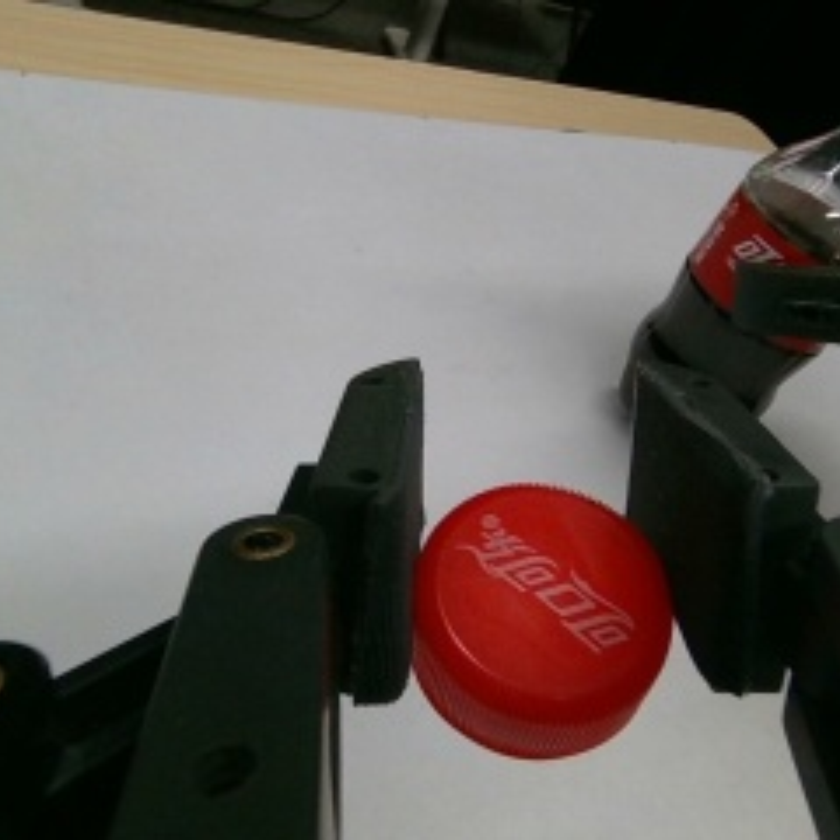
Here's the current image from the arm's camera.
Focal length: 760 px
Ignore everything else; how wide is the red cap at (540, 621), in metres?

0.030 m.

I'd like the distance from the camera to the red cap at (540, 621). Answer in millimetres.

87 mm.

